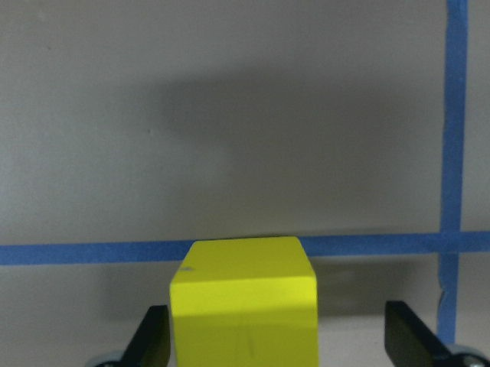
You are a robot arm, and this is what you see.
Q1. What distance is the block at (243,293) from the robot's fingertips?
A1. Around 4.8 cm, I'd say.

